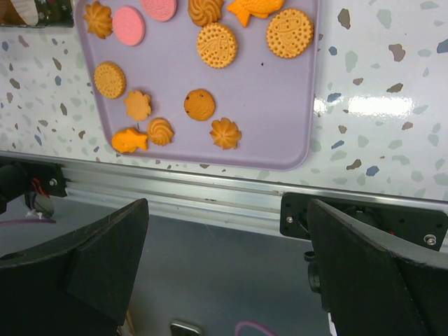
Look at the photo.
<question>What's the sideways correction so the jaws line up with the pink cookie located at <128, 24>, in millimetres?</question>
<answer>left 125 millimetres</answer>
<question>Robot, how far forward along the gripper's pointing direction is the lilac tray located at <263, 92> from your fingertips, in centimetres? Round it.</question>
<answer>about 20 centimetres</answer>
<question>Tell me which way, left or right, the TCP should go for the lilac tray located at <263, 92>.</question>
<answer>right</answer>
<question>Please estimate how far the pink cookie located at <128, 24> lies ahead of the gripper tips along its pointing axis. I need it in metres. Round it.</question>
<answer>about 0.28 metres</answer>
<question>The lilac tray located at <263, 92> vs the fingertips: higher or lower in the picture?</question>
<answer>higher</answer>
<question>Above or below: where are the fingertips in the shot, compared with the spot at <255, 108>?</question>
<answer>below</answer>
